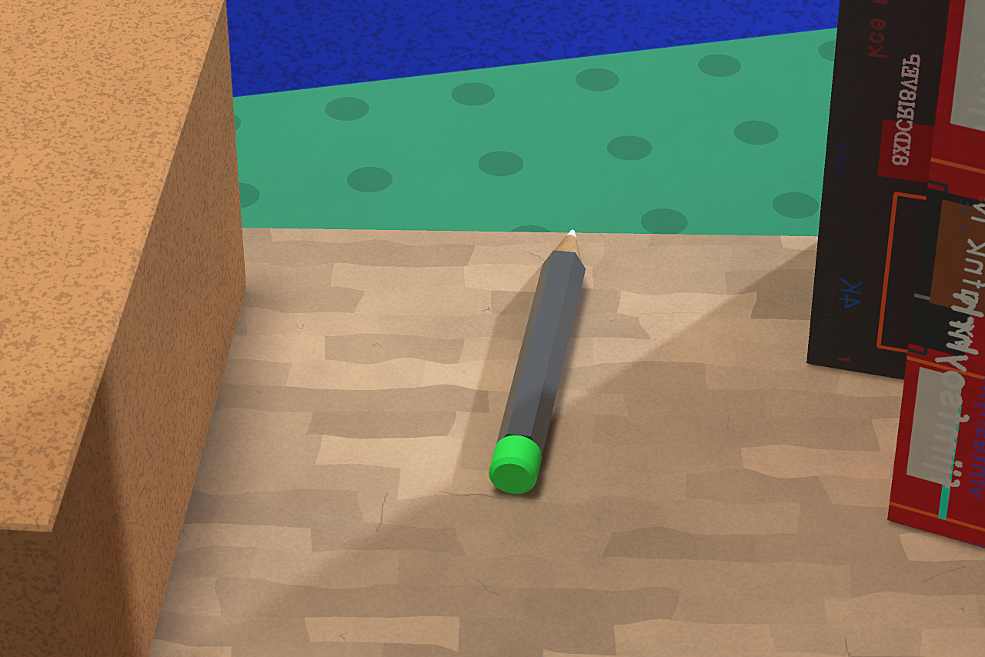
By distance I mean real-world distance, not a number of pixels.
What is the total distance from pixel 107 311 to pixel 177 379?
5.9cm

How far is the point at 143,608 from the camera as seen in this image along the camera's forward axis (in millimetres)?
506

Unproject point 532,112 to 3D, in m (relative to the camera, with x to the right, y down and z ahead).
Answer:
(0.010, -0.055, 0.674)

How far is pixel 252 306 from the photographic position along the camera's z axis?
1.985 feet

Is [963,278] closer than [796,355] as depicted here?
Yes

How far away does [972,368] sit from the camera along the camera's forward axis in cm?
51.4

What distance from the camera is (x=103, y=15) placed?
1.817 ft

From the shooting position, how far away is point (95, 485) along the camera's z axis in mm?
457

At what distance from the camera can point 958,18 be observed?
471 mm

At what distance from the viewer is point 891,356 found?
1.901ft

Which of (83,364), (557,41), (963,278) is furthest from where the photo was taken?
(557,41)

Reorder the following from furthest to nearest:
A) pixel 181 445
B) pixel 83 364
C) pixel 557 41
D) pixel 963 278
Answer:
pixel 557 41, pixel 181 445, pixel 963 278, pixel 83 364

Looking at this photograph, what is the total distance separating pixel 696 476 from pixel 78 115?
150mm

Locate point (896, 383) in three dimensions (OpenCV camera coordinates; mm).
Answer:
(89, 12, 582)

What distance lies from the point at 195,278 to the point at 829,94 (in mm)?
209

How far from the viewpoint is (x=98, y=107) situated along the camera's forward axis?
52.5cm

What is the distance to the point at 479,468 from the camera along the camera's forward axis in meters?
0.559

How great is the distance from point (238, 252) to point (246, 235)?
0.033 m

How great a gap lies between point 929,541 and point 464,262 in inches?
5.41

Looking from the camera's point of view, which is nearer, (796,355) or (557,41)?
(796,355)

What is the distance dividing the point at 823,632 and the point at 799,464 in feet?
0.169

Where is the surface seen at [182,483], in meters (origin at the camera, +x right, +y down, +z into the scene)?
(-0.064, 0.032, 0.541)
